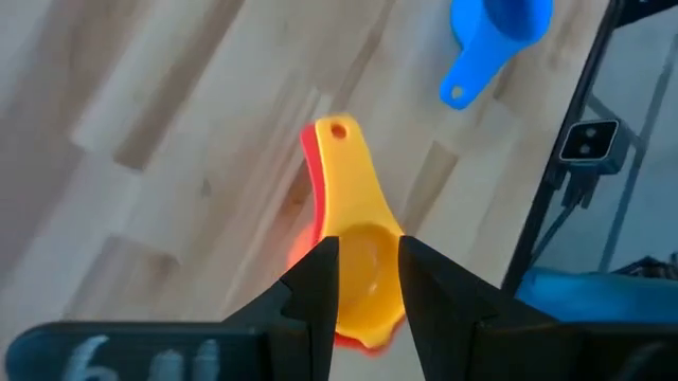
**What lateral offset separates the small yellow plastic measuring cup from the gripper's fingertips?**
0.3cm to the left

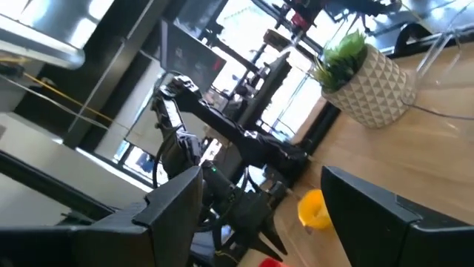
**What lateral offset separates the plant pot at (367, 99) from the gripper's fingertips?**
22.4cm to the right

